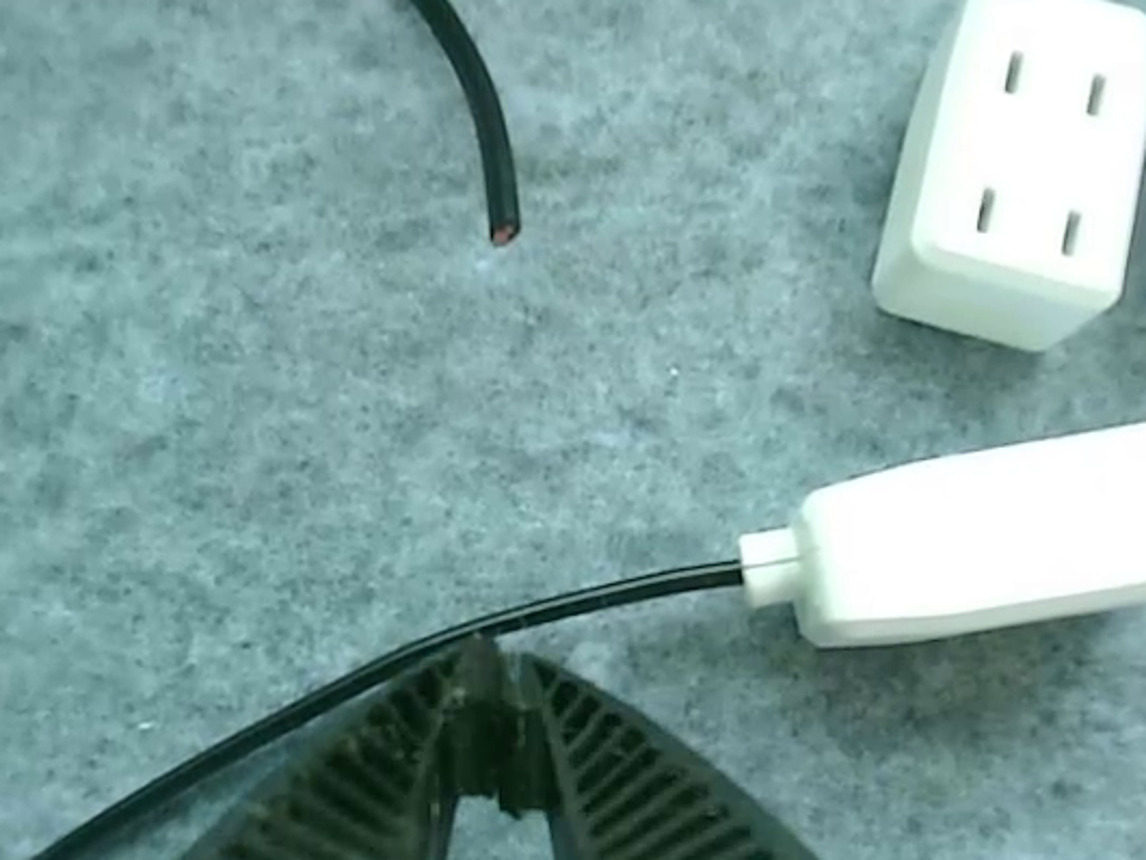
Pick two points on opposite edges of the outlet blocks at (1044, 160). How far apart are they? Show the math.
Real size ≈ 3.2 cm
Endpoints: (907, 129), (1141, 182)
Apparent size = sqrt((1141 - 907)^2 + (182 - 129)^2) = 240 px
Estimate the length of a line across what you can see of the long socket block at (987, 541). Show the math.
Real size ≈ 2.2 cm
Endpoints: (973, 452), (1002, 626)
Apparent size = sqrt((1002 - 973)^2 + (626 - 452)^2) = 176 px
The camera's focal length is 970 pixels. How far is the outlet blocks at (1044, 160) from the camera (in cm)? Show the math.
Distance = focal length * real size / apparent size = 970 * 3.2 / 240 = 12.9 cm
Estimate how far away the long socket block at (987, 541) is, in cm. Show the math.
Distance = focal length * real size / apparent size = 970 * 2.2 / 176 = 12.1 cm
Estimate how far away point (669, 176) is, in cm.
15.6
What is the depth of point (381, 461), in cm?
14.7
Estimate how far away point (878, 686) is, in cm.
13.9
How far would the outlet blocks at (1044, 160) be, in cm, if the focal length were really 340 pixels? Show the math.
Distance = focal length * real size / apparent size = 340 * 3.2 / 240 = 4.5 cm
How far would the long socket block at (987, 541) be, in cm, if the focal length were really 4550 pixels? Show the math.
Distance = focal length * real size / apparent size = 4550 * 2.2 / 176 = 56.9 cm
